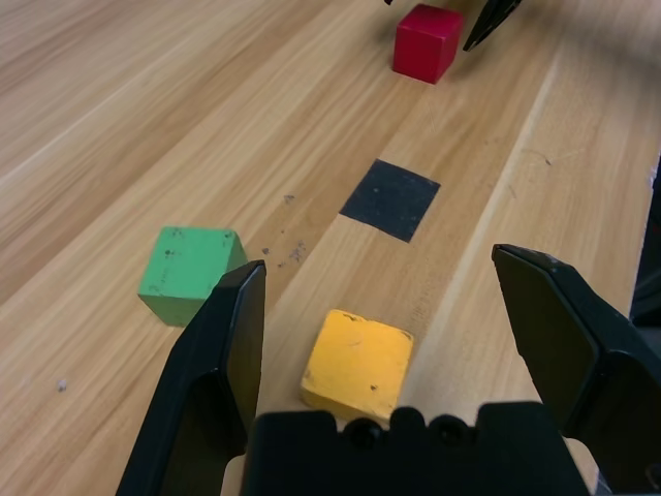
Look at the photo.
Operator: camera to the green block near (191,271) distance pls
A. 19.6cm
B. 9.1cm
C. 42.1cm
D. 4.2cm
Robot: A
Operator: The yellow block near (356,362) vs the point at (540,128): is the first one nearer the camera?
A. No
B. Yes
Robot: B
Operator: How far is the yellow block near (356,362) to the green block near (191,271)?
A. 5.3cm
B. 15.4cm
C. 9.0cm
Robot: C
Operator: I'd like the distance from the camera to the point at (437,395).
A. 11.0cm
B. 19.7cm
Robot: B
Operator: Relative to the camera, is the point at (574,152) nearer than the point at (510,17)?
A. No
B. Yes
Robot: B
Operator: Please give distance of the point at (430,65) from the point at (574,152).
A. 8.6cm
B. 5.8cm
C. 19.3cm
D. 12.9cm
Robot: D
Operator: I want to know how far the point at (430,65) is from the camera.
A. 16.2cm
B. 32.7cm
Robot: B
